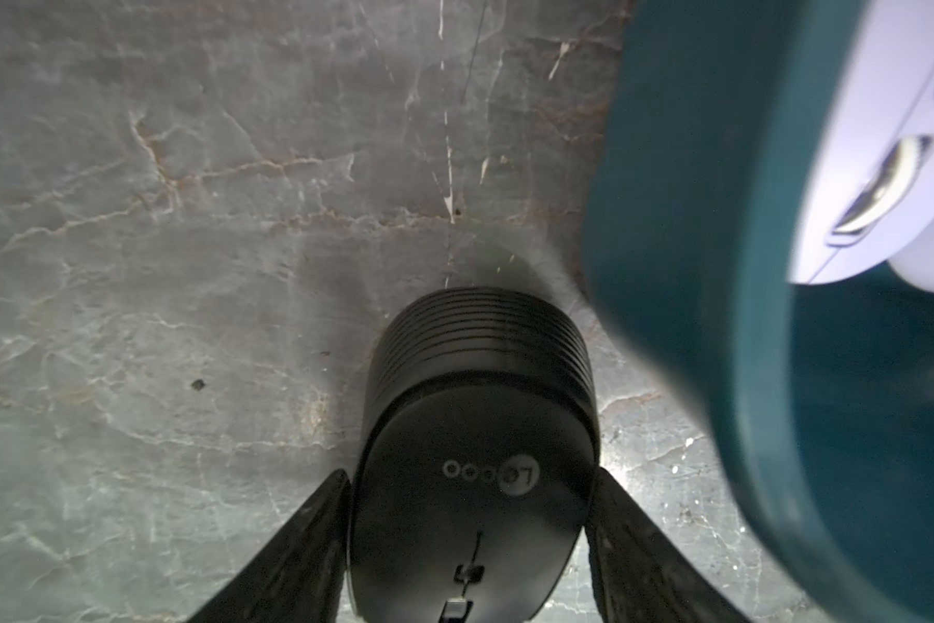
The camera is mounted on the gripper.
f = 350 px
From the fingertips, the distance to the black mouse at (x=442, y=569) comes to 2 cm.
